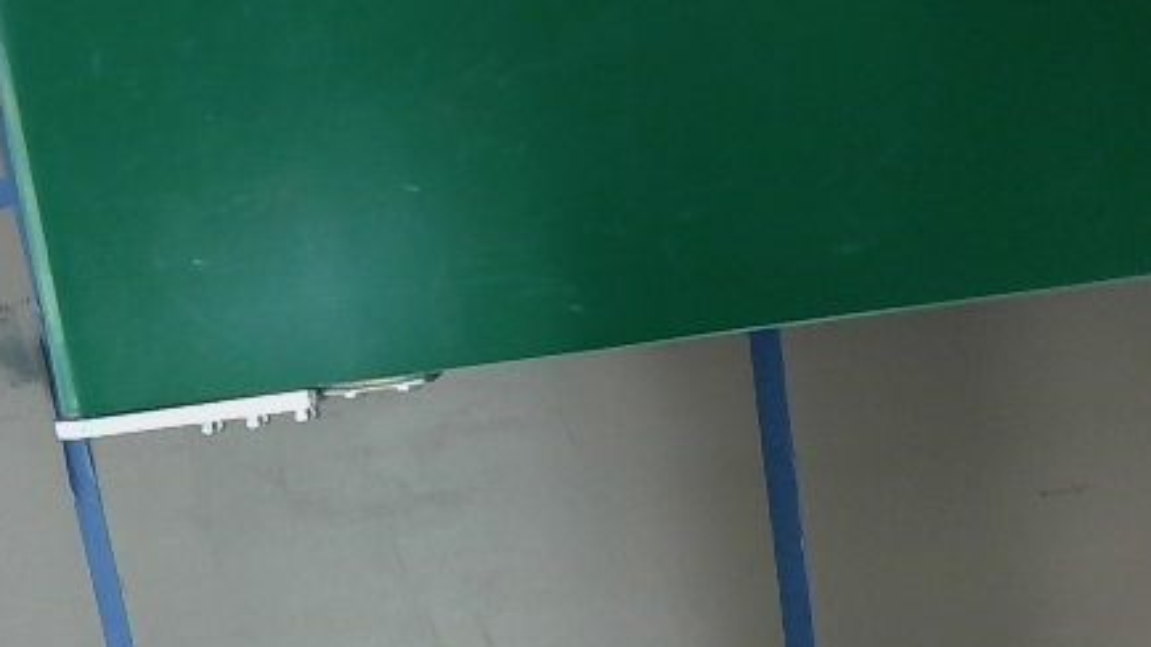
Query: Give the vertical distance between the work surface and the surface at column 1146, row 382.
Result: 0.000m.
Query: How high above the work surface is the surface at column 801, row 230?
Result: 0.073m.
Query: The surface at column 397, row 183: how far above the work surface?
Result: 0.072m.
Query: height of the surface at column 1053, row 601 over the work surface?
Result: 0.000m.
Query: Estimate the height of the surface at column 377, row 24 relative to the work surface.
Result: 0.071m.
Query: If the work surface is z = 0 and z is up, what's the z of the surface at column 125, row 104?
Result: 0.072m.
